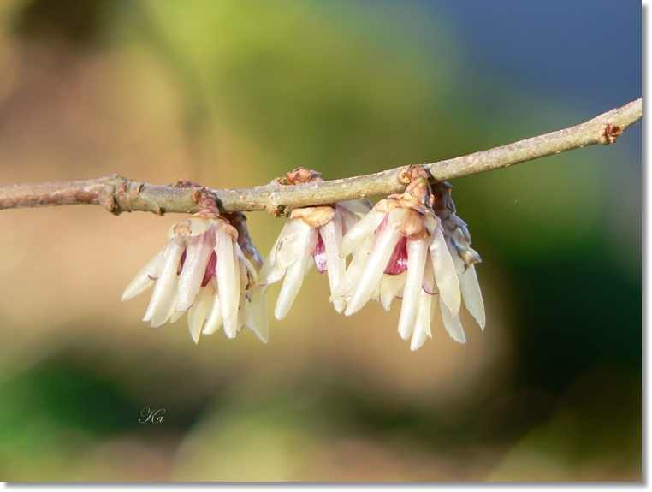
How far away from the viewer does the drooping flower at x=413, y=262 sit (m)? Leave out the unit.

0.11

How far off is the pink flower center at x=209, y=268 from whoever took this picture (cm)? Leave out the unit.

12

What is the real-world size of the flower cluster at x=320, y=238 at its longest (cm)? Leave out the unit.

5

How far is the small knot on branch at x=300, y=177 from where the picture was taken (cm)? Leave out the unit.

11

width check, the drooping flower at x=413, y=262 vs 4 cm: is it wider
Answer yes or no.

No

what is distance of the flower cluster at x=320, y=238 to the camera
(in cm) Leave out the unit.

12

